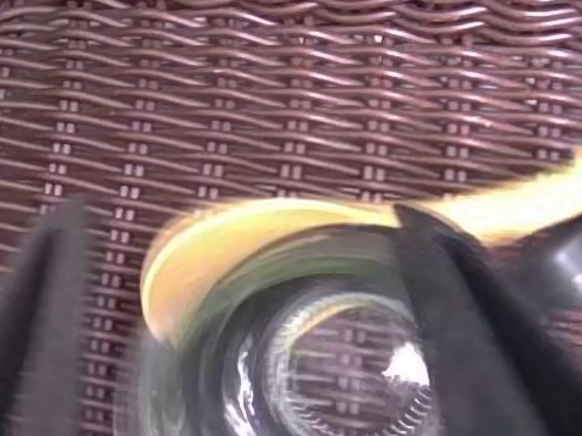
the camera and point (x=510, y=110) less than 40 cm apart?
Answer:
Yes.
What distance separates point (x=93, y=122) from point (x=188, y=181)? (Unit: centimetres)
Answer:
Approximately 3.1 cm.
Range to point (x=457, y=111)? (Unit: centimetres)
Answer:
It's roughly 21.2 cm from the lens.
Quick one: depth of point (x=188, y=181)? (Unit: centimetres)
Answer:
Maybe 20.9 cm.
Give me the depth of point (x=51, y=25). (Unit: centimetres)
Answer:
Around 21.4 cm.
